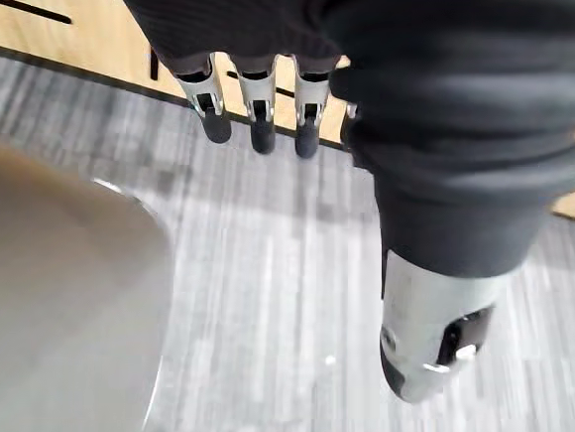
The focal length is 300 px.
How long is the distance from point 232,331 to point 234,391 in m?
0.11

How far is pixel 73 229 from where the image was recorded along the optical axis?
124mm

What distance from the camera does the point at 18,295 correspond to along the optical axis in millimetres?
101

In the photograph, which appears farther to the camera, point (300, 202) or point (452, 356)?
point (300, 202)

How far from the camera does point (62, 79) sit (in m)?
0.65

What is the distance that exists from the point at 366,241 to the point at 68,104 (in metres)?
0.73

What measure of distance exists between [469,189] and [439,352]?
0.170 feet

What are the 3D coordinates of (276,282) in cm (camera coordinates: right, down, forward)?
(-2.5, 14.5, 65.1)

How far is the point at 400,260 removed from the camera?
0.260 feet

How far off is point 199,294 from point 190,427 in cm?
22.6

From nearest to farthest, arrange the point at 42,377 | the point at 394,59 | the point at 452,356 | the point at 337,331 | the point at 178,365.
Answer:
the point at 394,59 → the point at 452,356 → the point at 42,377 → the point at 178,365 → the point at 337,331

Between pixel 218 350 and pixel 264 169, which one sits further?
pixel 264 169

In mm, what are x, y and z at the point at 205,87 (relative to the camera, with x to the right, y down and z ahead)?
(-35, -54, 129)

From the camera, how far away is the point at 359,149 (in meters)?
0.07

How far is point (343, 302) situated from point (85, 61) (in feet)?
2.51

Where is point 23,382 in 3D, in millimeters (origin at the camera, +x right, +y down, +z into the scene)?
(-89, 56, 101)

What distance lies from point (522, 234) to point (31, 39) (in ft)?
2.81

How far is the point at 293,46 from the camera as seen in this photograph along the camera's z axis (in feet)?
0.27

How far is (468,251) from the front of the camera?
0.07 metres

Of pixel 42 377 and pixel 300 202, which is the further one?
pixel 300 202

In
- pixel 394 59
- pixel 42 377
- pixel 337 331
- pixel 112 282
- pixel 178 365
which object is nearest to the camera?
pixel 394 59

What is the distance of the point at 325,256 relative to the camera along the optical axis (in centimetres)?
70.9

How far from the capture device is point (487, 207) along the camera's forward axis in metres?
0.06
